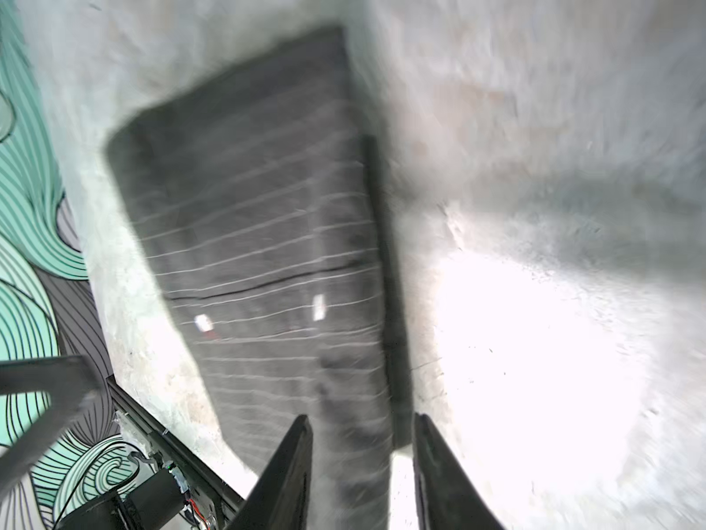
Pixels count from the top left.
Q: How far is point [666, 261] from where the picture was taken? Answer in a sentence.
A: Point [666, 261] lies at roughly 10.2 centimeters from the camera.
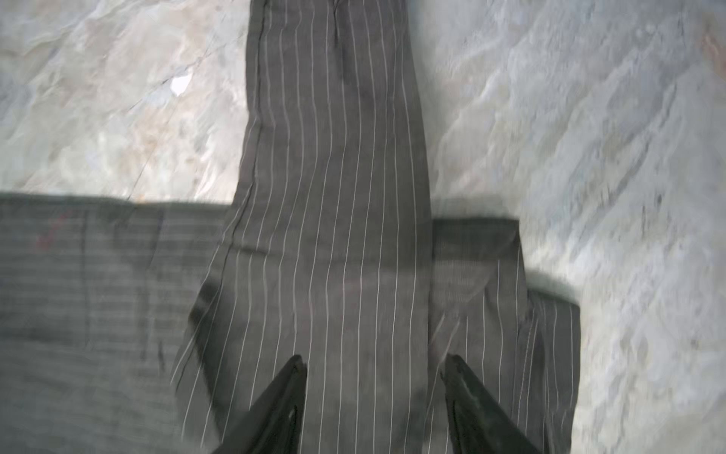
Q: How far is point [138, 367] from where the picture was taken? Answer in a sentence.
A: Point [138, 367] lies at roughly 22.2 centimeters from the camera.
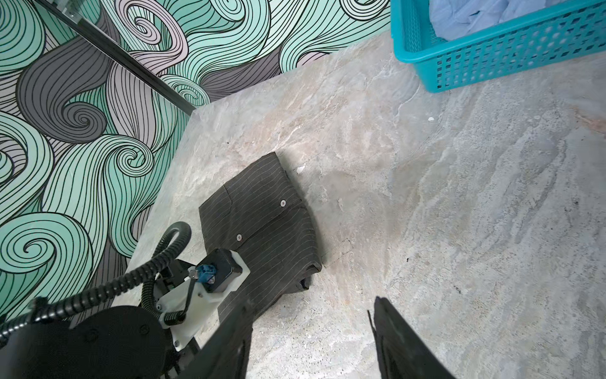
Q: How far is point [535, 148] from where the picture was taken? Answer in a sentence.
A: Point [535, 148] lies at roughly 25.5 centimeters from the camera.
